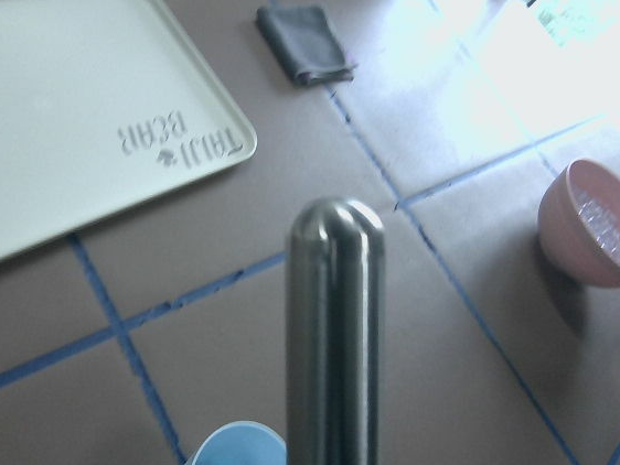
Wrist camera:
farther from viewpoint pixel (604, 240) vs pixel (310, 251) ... pixel (604, 240)
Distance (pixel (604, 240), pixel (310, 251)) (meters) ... 0.809
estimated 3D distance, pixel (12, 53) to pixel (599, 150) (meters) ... 1.061
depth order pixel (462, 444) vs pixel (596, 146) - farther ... pixel (596, 146)
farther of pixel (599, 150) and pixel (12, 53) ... pixel (599, 150)
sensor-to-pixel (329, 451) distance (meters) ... 0.096
